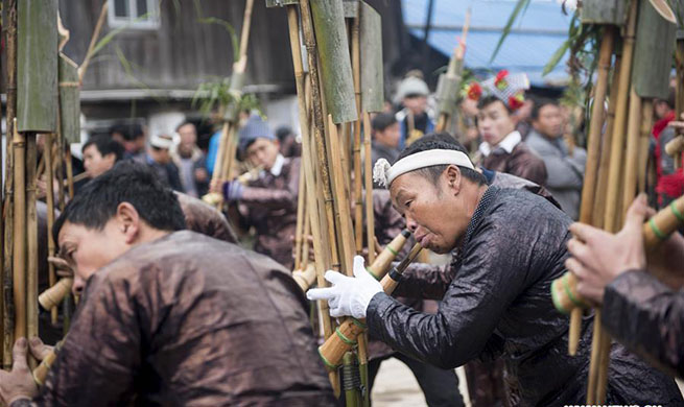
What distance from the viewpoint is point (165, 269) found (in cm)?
181

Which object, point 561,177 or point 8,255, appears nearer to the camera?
point 8,255

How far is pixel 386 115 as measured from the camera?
6441 mm

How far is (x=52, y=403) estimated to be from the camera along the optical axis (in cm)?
181

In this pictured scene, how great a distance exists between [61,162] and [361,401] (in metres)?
1.85

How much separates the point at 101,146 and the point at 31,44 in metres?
2.42

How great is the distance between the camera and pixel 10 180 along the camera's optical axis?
9.67ft

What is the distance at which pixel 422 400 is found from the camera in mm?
5461

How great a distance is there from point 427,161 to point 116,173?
0.97 metres

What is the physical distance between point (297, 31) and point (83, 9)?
1040cm

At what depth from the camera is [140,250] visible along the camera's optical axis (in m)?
1.87

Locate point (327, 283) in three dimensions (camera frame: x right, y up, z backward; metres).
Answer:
(-0.05, -0.27, -2.83)

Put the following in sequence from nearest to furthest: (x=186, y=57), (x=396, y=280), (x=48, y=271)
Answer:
(x=396, y=280)
(x=48, y=271)
(x=186, y=57)

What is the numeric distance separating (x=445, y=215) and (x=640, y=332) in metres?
0.97

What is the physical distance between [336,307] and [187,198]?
5.17ft

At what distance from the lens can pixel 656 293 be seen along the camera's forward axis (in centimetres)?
165

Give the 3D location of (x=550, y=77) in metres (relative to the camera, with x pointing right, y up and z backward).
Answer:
(3.58, 2.16, -14.27)

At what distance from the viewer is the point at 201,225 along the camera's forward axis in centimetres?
386

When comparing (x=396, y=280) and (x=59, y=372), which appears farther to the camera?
(x=396, y=280)

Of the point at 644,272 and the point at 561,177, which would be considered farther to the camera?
the point at 561,177

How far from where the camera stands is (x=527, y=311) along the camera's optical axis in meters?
2.46

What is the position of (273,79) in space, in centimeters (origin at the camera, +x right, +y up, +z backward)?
(-118, 211, -1422)

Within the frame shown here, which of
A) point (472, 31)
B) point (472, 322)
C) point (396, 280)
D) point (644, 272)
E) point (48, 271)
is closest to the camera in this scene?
point (644, 272)
